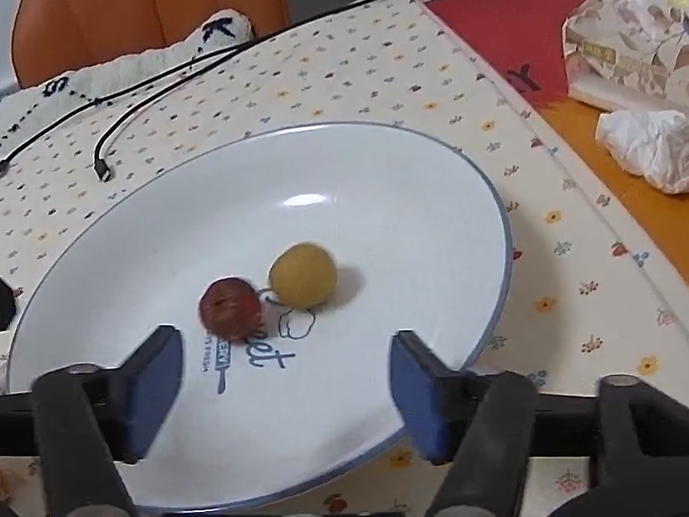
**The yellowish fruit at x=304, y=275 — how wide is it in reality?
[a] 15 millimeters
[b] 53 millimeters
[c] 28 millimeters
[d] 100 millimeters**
[c] 28 millimeters

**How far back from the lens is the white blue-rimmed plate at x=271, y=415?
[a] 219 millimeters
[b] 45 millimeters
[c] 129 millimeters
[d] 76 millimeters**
[a] 219 millimeters

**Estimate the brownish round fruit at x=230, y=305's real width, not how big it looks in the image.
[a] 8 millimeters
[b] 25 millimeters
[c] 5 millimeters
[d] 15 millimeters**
[b] 25 millimeters

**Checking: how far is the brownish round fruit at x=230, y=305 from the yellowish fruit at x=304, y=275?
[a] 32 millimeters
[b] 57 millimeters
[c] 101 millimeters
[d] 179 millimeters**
[a] 32 millimeters

